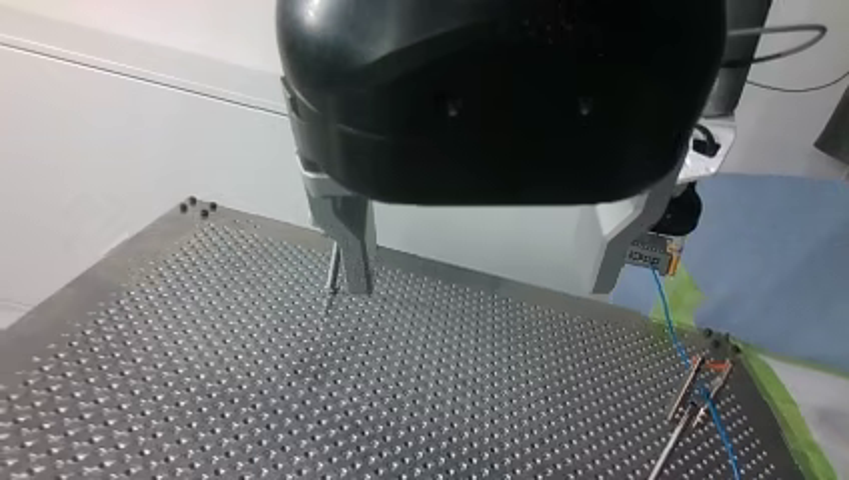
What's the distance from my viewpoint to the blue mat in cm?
113.6 centimetres

